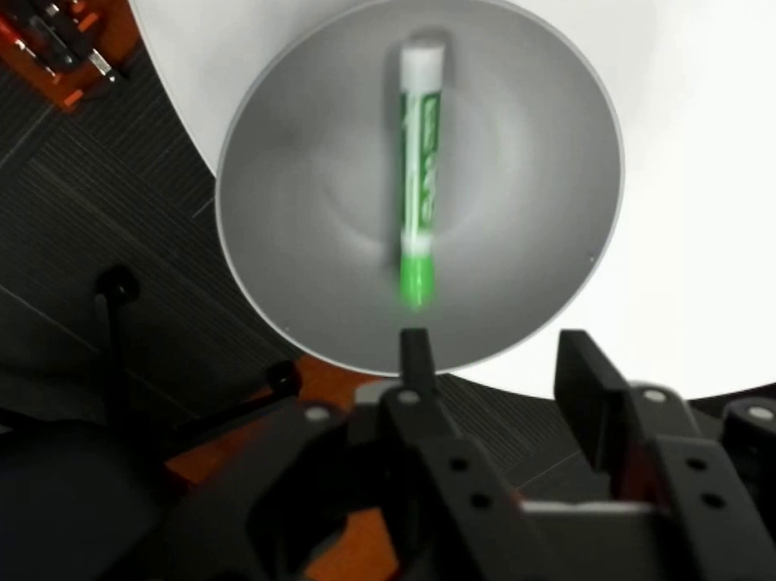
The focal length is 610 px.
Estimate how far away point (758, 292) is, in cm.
38.4
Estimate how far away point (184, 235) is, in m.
1.164
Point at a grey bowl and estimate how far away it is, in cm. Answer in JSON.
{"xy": [530, 138], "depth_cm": 30.7}
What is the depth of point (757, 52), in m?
0.302
